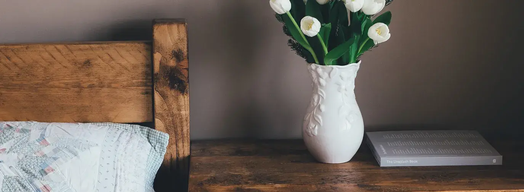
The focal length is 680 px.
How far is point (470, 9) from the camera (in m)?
1.497
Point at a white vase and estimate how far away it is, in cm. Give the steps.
Pixel: (333, 115)
Edge pixels: (332, 162), (334, 65)
Span in pixels = √((334 - 332)² + (162 - 65)²) = 97 px
Actual span ≈ 19.4 cm
Distance = focal length · actual span / span in pixels = 680 · 19.4 / 97 = 136.0 cm
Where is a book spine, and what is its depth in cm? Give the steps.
Pixel: (441, 161)
Edge pixels: (380, 161), (501, 159)
Span in pixels = √((501 - 380)² + (161 - 159)²) = 121 px
Actual span ≈ 24.5 cm
Distance = focal length · actual span / span in pixels = 680 · 24.5 / 121 = 137.7 cm
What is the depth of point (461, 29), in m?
1.510
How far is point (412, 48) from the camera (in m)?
1.515
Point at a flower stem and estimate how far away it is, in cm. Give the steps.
Pixel: (303, 37)
Edge pixels: (287, 11), (319, 64)
Span in pixels = √((319 - 287)² + (64 - 11)²) = 62 px
Actual span ≈ 11.8 cm
Distance = focal length · actual span / span in pixels = 680 · 11.8 / 62 = 129.4 cm
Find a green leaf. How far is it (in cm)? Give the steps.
Pixel: (295, 32)
Edge pixels: (282, 15), (307, 48)
Span in pixels = √((307 - 282)² + (48 - 15)²) = 41 px
Actual span ≈ 7.8 cm
Distance = focal length · actual span / span in pixels = 680 · 7.8 / 41 = 129.4 cm
